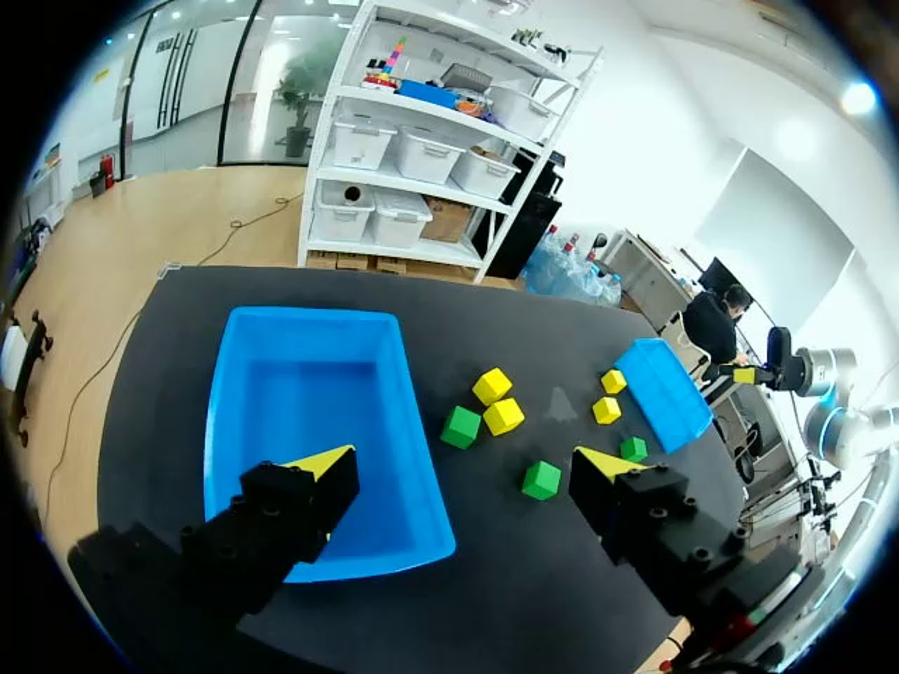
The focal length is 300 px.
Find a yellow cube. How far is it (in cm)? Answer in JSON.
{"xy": [503, 414], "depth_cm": 31.9}
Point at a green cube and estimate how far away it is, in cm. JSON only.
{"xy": [541, 478], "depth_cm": 27.9}
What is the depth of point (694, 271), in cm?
266.4
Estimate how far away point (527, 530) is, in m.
0.261
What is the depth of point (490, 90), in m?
1.184
